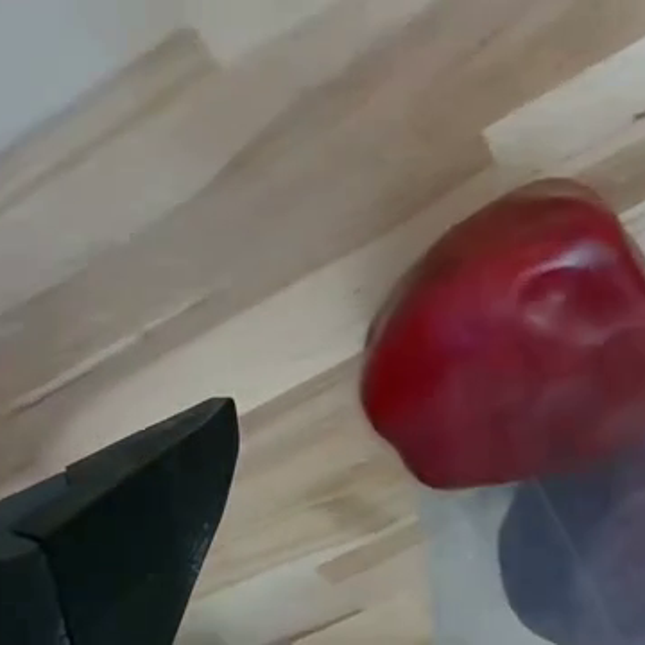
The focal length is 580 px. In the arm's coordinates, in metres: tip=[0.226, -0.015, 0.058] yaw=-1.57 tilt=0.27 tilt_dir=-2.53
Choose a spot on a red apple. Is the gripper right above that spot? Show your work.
Red apple: at (525, 332)
Spot straight below the gripper: (436, 357)
Gap right in the image ≈ 0.018 m
Gap up in the image ≈ 0.008 m
Image right, in the arm's axes = (cos(yaw), sin(yaw)) = (cos(-1.57), sin(-1.57)) = (0.001, -1.000)
Image up, in the arm's axes = (-sin(yaw), cos(yaw)) = (1.000, 0.001)
Move = gap right × image right + gap up × image up = 0.018 × (0.001, -1.000) + 0.008 × (1.000, 0.001) = (0.008, -0.018) m
Target = tip + move = (0.226, -0.015) + (0.008, -0.018) = (0.234, -0.033) m
Distance to move = √(0.008² + (-0.018)²) = 0.01970 m
Lined up (within 0.02 m)? 0.01970 < 0.02, so yes
